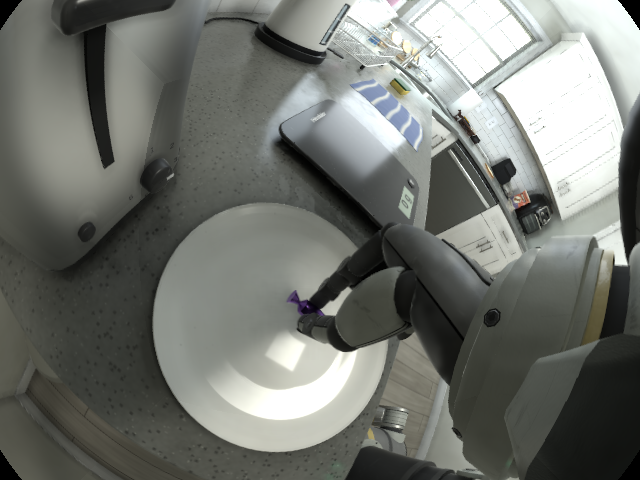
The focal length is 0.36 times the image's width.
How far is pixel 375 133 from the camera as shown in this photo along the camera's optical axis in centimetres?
40.3

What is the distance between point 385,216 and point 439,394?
78.65 inches

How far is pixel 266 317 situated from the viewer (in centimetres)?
16.4

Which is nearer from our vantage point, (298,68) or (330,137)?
(330,137)

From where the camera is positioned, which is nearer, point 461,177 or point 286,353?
point 286,353

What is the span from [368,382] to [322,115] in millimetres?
327

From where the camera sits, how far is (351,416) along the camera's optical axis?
0.151 metres

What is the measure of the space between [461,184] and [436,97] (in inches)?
28.51

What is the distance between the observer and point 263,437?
0.375 feet

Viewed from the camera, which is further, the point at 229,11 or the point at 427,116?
the point at 427,116

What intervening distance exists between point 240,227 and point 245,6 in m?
0.657

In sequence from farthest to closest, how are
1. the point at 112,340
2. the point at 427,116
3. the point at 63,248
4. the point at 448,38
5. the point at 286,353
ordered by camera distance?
the point at 448,38 > the point at 427,116 > the point at 286,353 > the point at 112,340 > the point at 63,248

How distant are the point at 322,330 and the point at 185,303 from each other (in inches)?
3.70

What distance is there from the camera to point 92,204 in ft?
0.268

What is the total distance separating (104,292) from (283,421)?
0.158 metres

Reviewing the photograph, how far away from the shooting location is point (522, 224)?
5.305ft

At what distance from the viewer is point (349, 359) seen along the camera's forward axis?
0.185m

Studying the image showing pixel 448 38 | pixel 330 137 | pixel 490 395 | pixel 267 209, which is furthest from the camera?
pixel 448 38

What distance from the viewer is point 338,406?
0.512 ft

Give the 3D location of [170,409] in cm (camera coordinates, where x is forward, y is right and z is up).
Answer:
(10.3, -10.1, -11.5)

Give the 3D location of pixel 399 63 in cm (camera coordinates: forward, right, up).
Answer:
(121.6, 55.6, 123.4)

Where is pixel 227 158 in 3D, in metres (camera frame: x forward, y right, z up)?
(0.204, -0.091, 0.080)

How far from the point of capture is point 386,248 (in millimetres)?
99
